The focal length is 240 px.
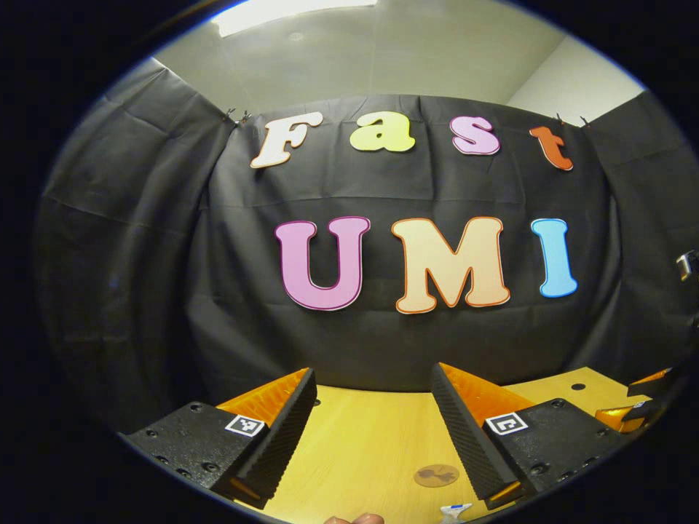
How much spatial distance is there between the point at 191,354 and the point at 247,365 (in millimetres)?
291

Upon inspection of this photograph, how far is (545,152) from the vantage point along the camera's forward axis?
21.16 inches

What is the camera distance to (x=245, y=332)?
2.356 ft

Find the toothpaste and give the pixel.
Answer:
(454,511)

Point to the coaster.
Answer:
[436,475]

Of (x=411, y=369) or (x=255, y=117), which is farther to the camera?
(x=255, y=117)

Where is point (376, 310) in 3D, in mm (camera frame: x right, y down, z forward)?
(77, 163, 675)

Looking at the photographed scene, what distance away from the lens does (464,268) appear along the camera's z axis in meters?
0.618

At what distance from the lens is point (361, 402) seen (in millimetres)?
582

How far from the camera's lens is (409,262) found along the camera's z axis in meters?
0.656

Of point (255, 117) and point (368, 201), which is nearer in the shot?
point (368, 201)

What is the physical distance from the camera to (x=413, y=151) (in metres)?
0.663

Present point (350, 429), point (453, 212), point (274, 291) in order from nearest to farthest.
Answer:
point (350, 429)
point (453, 212)
point (274, 291)

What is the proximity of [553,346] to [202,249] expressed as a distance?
1.330 m

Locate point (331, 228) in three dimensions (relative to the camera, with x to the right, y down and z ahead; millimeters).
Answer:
(-56, -118, 707)

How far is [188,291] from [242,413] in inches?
34.41

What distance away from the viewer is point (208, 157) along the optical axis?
29.61 inches

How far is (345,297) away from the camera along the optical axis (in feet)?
2.272

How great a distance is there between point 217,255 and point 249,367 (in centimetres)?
46.4
